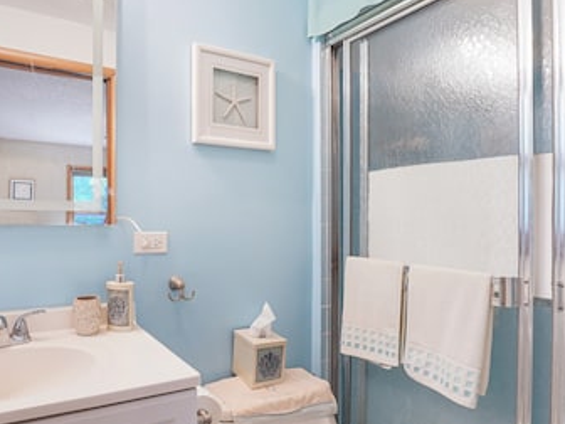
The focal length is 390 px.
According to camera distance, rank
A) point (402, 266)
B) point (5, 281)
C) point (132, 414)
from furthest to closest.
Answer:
point (402, 266)
point (5, 281)
point (132, 414)

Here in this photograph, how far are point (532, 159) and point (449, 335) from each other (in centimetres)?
51

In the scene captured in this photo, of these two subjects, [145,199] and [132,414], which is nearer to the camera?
[132,414]

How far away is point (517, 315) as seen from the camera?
1171mm

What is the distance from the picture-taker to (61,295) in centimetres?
106

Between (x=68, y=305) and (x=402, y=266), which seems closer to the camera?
(x=68, y=305)

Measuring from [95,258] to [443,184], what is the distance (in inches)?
43.2

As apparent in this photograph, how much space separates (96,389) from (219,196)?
84 cm

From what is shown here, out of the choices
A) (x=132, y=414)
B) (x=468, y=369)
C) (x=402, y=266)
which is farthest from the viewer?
(x=402, y=266)

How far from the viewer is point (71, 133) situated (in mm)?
1076

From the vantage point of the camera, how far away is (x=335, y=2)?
1564 millimetres

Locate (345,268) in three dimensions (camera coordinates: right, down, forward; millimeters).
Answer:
(207, 214, 1535)

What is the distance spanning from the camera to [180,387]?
2.56ft

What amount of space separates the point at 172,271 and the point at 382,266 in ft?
2.34

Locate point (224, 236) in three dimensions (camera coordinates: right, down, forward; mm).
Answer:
(-234, 93, 1423)

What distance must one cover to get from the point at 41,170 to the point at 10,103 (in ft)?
0.69

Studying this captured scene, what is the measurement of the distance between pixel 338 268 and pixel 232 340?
53cm

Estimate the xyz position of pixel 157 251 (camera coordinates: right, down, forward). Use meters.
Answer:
(-0.44, 0.14, 1.25)

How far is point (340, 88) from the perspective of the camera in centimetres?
168

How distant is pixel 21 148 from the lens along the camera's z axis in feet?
3.28

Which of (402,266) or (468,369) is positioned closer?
(468,369)

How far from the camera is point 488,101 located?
4.03 feet

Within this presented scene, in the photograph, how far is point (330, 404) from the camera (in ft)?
4.56
